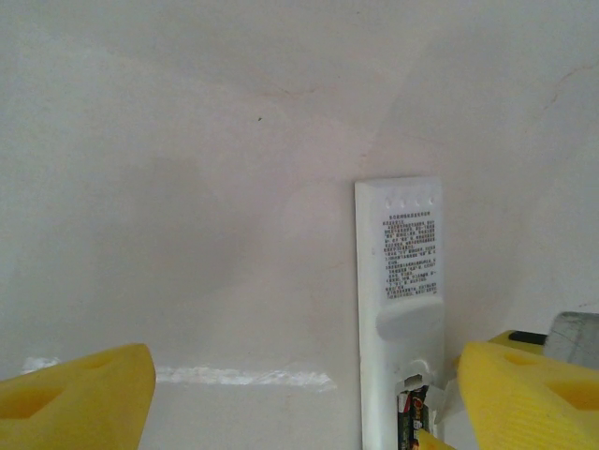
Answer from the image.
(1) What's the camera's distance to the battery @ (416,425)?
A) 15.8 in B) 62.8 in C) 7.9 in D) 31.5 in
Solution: C
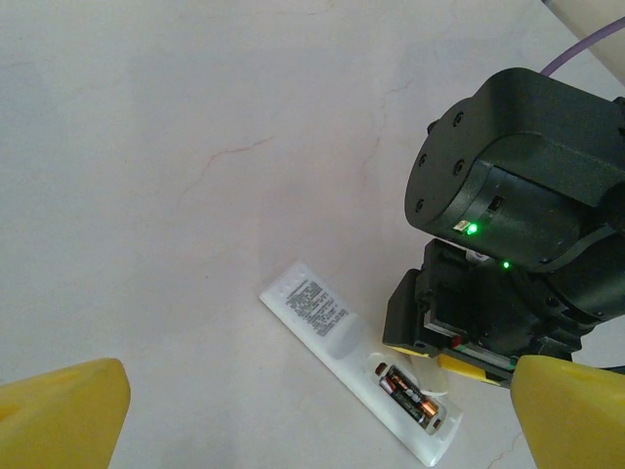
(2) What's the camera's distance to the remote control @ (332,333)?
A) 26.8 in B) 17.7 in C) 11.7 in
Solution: C
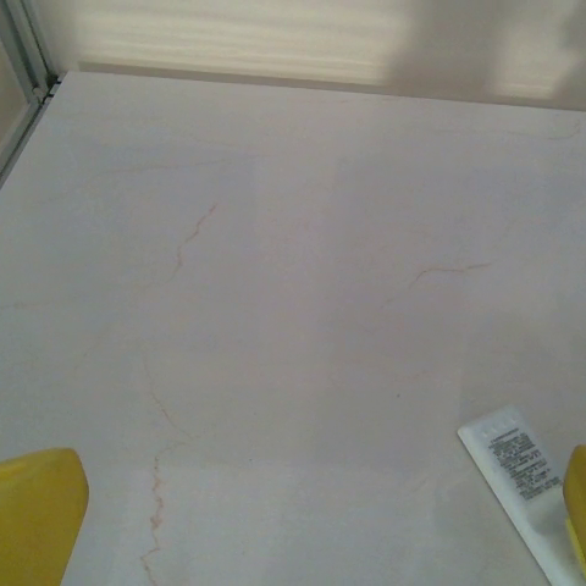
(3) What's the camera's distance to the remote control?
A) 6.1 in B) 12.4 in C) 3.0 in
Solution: B
